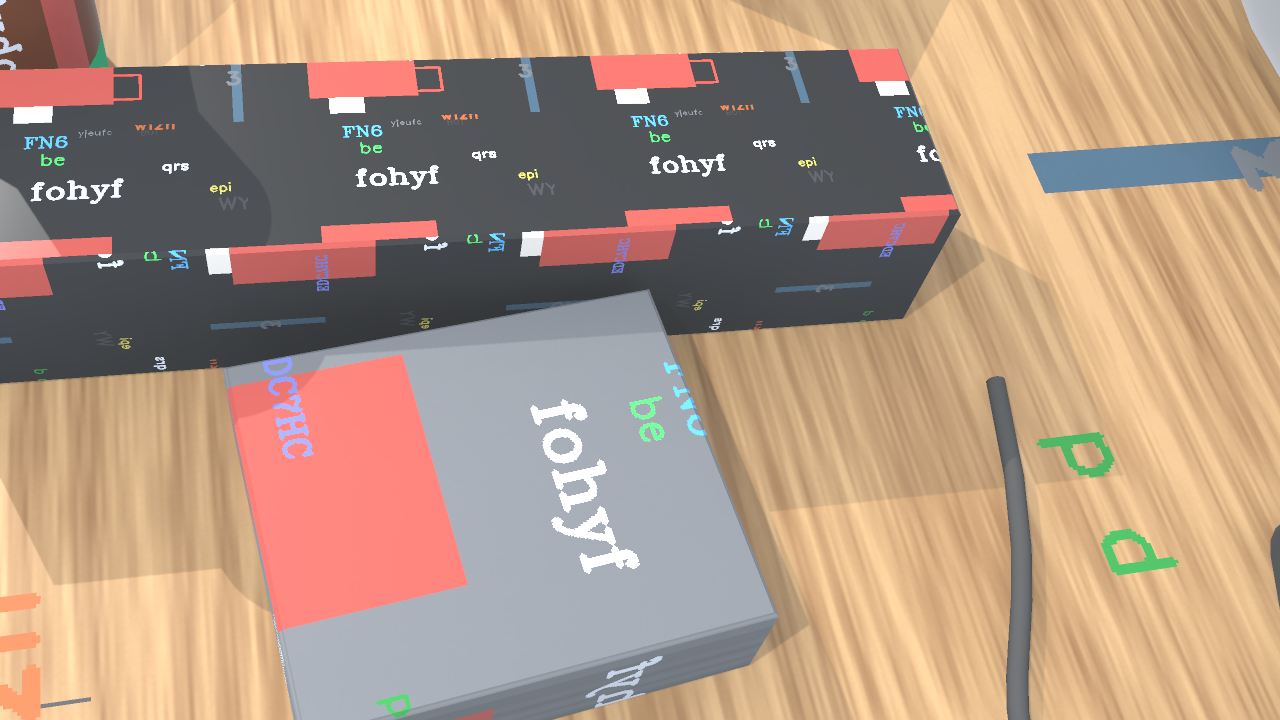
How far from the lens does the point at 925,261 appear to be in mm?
288

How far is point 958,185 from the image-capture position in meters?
0.33

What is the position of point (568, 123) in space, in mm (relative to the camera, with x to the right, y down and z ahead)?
(-14, -46, 271)

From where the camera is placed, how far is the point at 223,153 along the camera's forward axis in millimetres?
254

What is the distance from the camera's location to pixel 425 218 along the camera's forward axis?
0.832 ft

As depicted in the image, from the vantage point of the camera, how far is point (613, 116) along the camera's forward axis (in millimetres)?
274

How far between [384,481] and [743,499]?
74mm

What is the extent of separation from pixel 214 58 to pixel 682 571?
16.5cm

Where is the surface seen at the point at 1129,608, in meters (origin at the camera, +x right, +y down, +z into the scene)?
(0.097, 0.049, 0.277)

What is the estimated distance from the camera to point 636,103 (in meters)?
0.28

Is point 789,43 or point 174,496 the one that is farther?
point 789,43

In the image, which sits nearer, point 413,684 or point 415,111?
point 413,684

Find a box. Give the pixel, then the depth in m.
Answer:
[493,519], 0.238 m

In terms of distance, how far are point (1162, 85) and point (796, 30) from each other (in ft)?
0.32

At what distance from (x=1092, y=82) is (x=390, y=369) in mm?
205

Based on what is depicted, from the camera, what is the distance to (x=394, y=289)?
0.26 metres

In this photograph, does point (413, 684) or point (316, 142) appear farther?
point (316, 142)

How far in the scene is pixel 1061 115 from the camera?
13.74 inches
